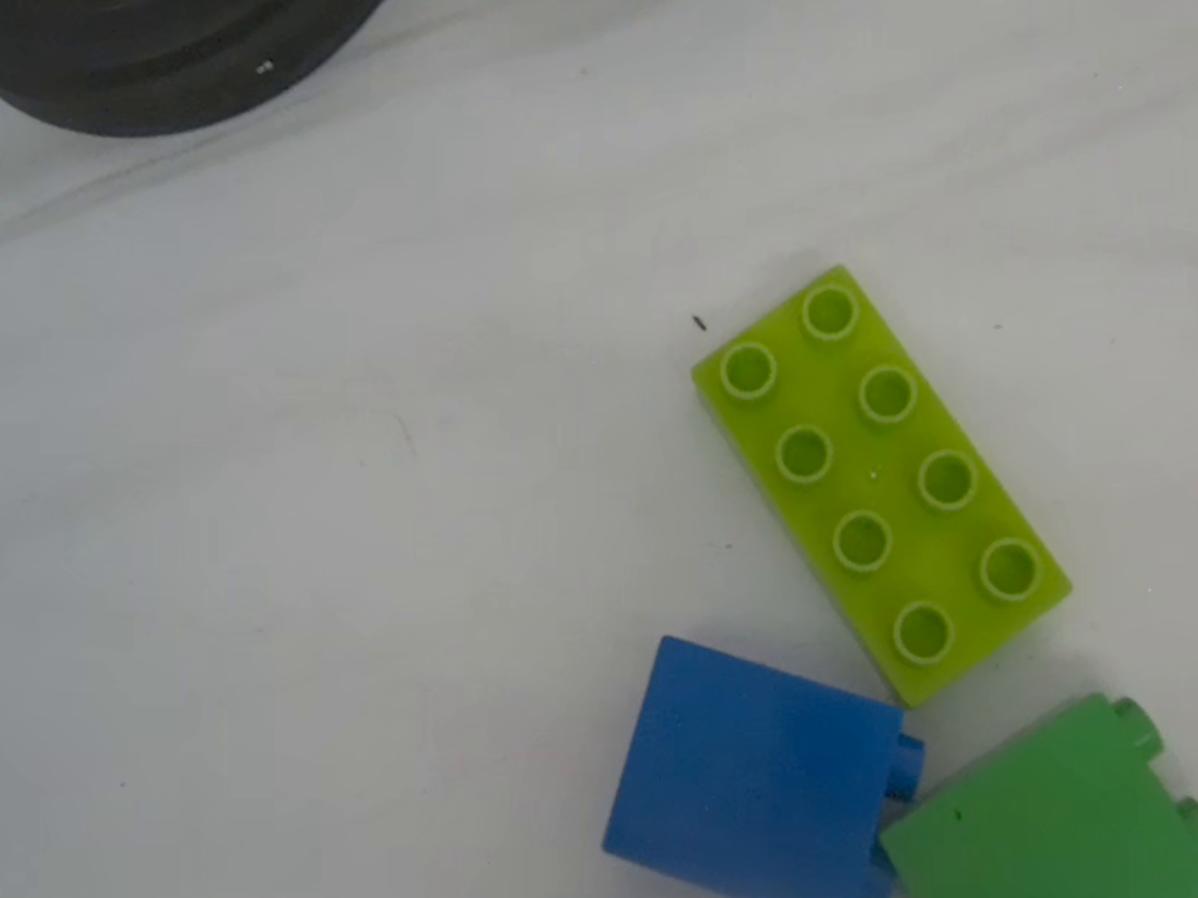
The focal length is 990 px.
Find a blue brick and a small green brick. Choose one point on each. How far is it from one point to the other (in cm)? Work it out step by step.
Blue brick: pixel (769, 763), depth ~ 14.6 cm
Small green brick: pixel (1054, 861), depth ~ 14.0 cm
Gap across the image ~ 4.2 cm
Depth gap = 14.6 - 14.0 = 0.6 cm
Total distance = sqrt(gap across the image**2 + depth gap**2) = sqrt(4.2**2 + 0.6**2) = 4.2 cm
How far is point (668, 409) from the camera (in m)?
0.175
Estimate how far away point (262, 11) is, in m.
0.183
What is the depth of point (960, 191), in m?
0.177
